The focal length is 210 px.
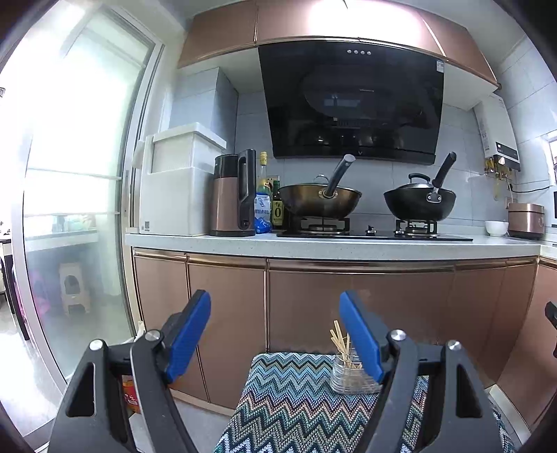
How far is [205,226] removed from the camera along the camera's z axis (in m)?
0.676

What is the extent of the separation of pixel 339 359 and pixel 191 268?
1.585 ft

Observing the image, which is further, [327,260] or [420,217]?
[420,217]

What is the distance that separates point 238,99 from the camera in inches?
43.88

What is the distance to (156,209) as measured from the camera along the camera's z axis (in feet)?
2.067

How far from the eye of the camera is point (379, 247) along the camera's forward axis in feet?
1.629

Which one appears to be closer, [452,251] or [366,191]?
[452,251]

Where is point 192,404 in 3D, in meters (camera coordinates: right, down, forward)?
(-0.386, 0.786, 0.702)

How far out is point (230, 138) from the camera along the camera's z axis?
1.072 m

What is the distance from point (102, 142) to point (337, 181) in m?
0.975

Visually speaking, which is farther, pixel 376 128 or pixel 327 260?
pixel 376 128

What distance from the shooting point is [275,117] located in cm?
90.4

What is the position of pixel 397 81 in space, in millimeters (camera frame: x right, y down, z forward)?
(521, -655, 629)

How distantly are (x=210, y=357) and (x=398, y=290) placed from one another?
25.34 inches

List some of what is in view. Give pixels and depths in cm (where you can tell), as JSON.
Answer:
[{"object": "kettle", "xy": [231, 196], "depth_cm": 62.3}, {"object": "copper-fronted counter", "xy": [334, 244], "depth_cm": 52.1}, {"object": "clear glass jar", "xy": [350, 375]}, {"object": "zigzag-patterned cloth", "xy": [288, 393], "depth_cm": 39.3}]

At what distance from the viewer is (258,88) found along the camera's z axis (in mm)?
1062

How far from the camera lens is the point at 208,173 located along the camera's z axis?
2.208 feet

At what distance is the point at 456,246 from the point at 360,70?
2.519 ft
